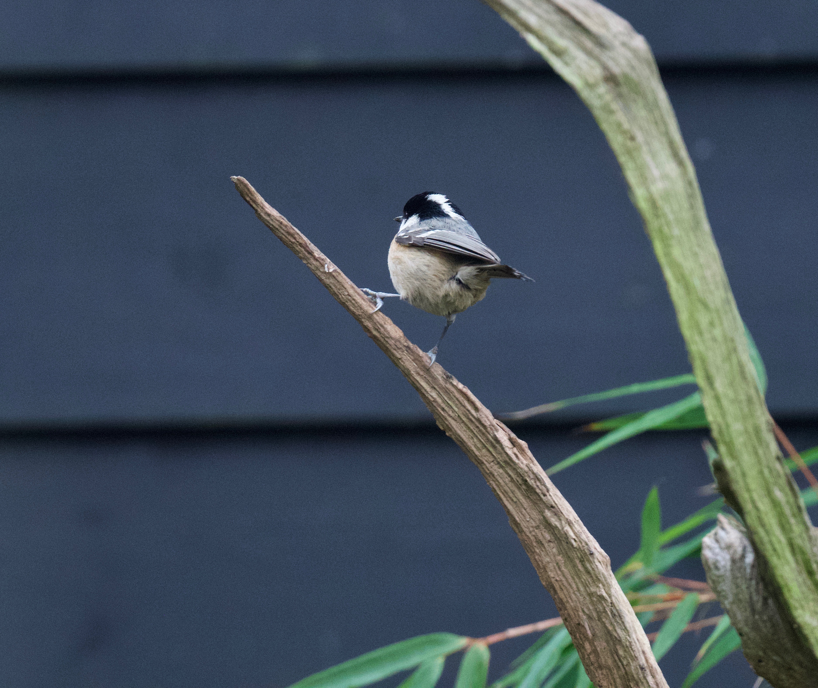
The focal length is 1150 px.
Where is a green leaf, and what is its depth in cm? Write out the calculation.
Pixel: (603, 396)
Endpoints: (500, 417), (693, 376)
Span in pixels = sqrt((693 - 500)^2 + (417 - 376)^2) = 197 px
Actual span ≈ 10.3 cm
Depth = focal length * actual span / span in pixels = 1150 * 10.3 / 197 = 60.1 cm
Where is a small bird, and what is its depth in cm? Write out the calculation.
Pixel: (440, 260)
Endpoints: (417, 195), (458, 312)
Span in pixels = sqrt((458 - 417)^2 + (312 - 195)^2) = 124 px
Actual span ≈ 6.0 cm
Depth = focal length * actual span / span in pixels = 1150 * 6.0 / 124 = 55.6 cm
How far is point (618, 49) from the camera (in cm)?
32.5
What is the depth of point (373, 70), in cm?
78.9
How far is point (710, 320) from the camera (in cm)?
31.9
